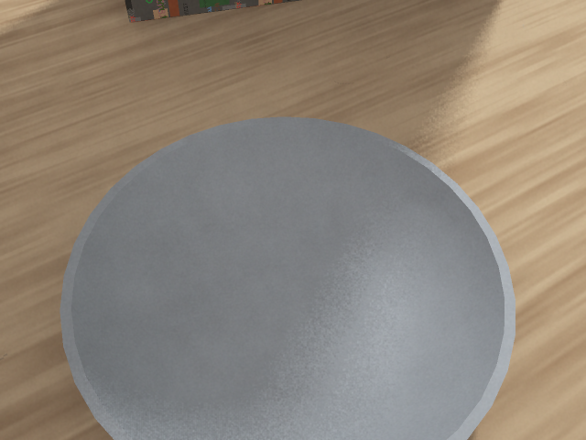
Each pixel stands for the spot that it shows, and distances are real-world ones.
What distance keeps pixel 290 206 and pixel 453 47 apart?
0.12 meters

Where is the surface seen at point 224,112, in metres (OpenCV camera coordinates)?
(-0.028, -0.044, 0.250)

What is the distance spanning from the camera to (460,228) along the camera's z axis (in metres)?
0.19

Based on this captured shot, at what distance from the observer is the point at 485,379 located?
0.519 feet

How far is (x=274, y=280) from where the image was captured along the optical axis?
19.7 cm

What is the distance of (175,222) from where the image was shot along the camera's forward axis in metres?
0.20

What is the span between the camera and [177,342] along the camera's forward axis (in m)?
0.18

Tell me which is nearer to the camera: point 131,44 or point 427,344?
point 427,344

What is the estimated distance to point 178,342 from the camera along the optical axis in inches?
7.18

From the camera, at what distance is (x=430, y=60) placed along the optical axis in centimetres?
27.4

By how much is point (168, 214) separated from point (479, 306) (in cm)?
10.2

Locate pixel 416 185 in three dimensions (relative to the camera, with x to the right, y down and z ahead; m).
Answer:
(0.041, -0.011, 0.204)

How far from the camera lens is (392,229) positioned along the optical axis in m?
0.21

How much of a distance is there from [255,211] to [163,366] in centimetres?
6.3

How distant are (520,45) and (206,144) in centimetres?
16.4

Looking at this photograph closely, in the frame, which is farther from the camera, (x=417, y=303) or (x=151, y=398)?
(x=417, y=303)

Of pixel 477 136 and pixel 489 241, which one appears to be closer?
pixel 489 241
